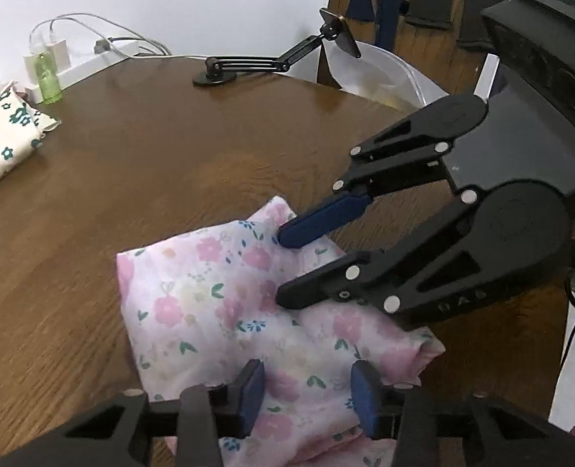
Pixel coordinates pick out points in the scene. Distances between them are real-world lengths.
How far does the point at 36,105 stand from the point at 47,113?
0.226 feet

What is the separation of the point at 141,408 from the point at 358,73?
730 mm

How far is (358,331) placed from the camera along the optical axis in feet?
0.523

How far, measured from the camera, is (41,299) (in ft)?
0.686

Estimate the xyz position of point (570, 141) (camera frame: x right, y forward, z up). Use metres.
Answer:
(0.117, 0.116, 0.044)

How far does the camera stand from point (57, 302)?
20.8 centimetres

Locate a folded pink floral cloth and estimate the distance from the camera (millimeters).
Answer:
(211,303), 162 millimeters

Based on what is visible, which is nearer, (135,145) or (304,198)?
(304,198)

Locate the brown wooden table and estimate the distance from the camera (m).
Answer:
(138, 150), 0.333 m

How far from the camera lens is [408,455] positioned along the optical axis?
0.059 m

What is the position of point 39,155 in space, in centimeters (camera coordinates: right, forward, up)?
(-28.6, 34.5, 10.0)

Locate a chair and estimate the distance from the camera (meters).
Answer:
(407, 28), 0.680 meters

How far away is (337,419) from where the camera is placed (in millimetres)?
136

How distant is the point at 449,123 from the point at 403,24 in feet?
2.198

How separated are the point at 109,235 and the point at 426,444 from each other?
251 mm

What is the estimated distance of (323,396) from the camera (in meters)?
0.146

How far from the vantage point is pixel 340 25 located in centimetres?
45.3

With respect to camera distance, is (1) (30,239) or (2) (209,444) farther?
(1) (30,239)

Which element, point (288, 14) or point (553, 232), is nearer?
point (553, 232)

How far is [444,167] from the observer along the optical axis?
163 mm
